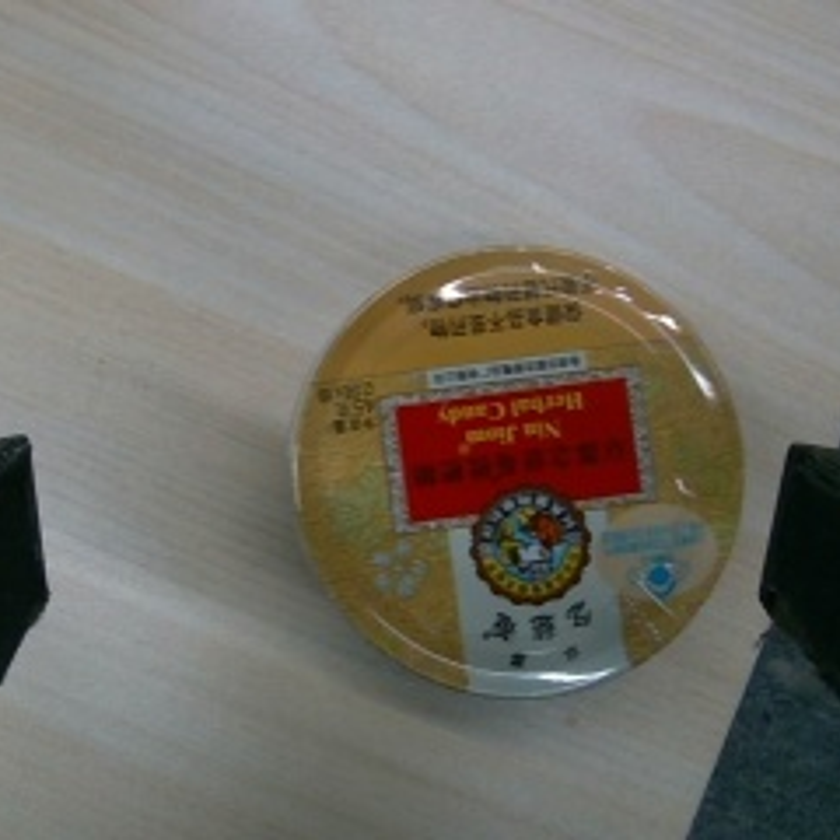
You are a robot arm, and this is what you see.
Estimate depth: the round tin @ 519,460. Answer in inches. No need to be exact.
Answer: 5 inches
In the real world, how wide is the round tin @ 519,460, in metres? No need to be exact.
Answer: 0.07 metres
